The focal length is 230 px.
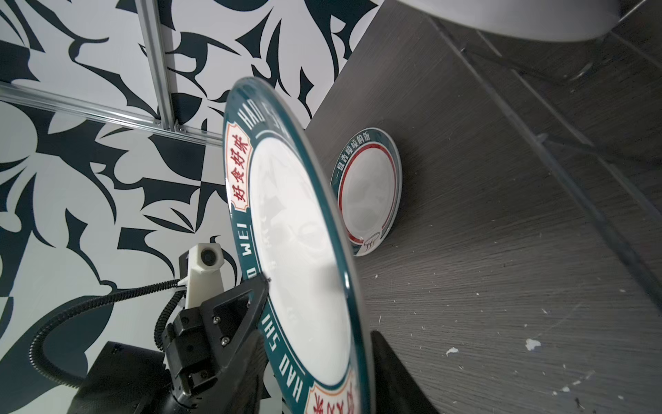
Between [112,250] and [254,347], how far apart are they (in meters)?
0.73

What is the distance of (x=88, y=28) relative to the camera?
48.4 cm

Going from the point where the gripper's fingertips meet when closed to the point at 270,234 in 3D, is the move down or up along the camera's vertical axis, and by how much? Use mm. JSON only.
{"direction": "up", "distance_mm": 31}

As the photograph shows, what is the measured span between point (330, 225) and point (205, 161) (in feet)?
2.71

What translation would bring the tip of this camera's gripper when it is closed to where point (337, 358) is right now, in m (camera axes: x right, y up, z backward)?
(0.013, -0.025, -0.032)

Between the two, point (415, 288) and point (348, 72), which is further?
point (348, 72)

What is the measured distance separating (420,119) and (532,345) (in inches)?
10.00

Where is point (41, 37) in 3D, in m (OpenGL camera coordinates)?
(-0.585, 0.346, -0.493)

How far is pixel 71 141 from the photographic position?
635 millimetres

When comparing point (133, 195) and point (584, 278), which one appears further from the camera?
point (133, 195)

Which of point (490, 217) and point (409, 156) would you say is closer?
point (490, 217)

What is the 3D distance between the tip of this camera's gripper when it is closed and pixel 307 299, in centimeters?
6.5

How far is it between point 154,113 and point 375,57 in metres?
0.66

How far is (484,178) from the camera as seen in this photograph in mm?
232

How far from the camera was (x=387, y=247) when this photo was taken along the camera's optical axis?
0.35m

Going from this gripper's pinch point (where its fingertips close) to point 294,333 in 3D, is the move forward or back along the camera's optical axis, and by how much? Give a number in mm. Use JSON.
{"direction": "forward", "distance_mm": 82}

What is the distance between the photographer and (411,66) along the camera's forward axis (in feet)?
1.12

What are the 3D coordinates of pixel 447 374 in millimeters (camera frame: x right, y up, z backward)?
(139, -163, -244)

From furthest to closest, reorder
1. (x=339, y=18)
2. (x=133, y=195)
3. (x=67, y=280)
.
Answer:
(x=133, y=195) → (x=67, y=280) → (x=339, y=18)

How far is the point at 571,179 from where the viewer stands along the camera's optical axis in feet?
0.56

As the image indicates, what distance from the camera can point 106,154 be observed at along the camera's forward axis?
2.173ft

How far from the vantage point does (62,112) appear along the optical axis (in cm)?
64.7

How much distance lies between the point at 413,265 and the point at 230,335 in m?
0.23

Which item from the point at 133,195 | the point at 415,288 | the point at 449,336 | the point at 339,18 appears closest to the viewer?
the point at 449,336

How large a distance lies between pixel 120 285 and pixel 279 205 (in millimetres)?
656

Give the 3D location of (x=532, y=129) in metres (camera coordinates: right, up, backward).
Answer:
(0.188, 0.065, -0.201)

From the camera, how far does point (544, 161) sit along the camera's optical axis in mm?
186
